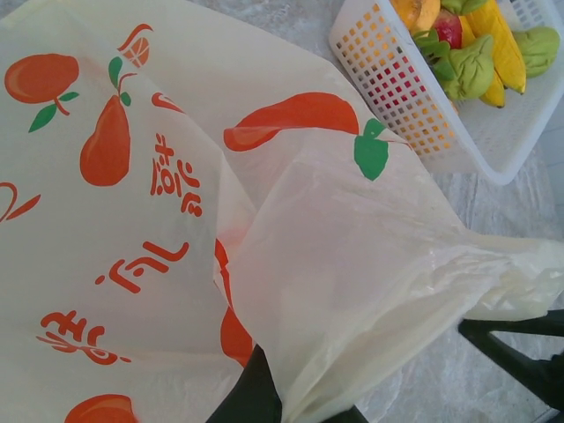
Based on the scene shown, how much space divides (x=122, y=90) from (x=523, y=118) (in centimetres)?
43.6

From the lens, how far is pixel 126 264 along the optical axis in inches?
9.36

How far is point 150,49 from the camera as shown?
24.5 centimetres

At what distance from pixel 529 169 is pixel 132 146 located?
62.8 centimetres

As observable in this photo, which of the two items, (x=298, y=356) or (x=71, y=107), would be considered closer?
(x=298, y=356)

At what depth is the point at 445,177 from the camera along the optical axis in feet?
1.505

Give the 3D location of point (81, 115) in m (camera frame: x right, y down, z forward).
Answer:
(-0.139, -0.068, 0.239)

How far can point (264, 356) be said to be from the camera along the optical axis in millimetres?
76

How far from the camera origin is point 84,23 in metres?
0.243

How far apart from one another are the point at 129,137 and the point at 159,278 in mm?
98

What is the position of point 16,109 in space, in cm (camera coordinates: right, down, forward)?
(-17.4, -6.8, 22.4)

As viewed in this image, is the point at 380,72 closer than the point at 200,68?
No

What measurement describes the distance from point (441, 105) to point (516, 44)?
261mm

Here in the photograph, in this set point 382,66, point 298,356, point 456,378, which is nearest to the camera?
point 298,356

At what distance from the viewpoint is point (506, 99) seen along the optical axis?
45.6 cm

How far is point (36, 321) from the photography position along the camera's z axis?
21.7 centimetres

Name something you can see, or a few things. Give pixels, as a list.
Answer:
- film [290,291]

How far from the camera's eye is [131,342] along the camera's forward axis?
235 mm
